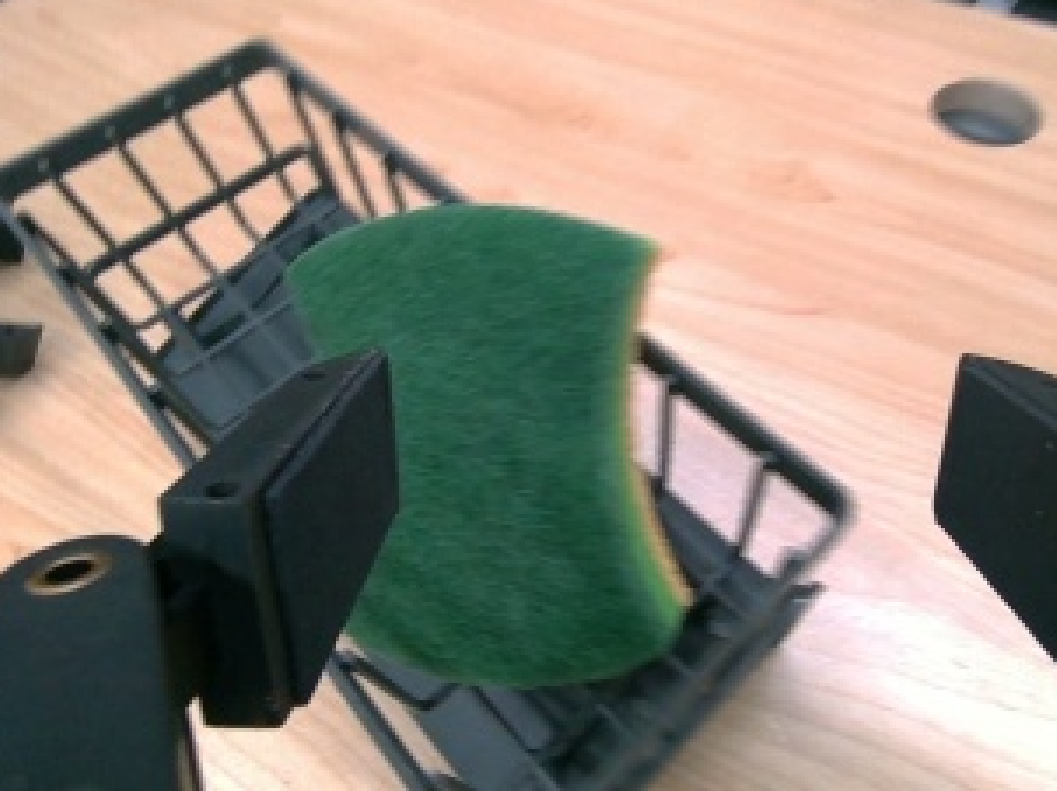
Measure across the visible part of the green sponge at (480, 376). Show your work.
True span ~ 9.7 cm
Edges: (465, 208), (509, 682)
Apparent span = sqrt((509 - 465)**2 + (682 - 208)**2) = 476 px
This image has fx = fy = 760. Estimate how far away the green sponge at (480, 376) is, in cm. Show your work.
Depth = focal length * true span / apparent span = 760 * 9.7 / 476 = 15.5 cm
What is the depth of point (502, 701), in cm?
20.4
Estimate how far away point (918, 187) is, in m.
0.332
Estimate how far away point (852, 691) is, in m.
0.221
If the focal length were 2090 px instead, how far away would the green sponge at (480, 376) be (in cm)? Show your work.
Depth = focal length * true span / apparent span = 2090 * 9.7 / 476 = 42.6 cm
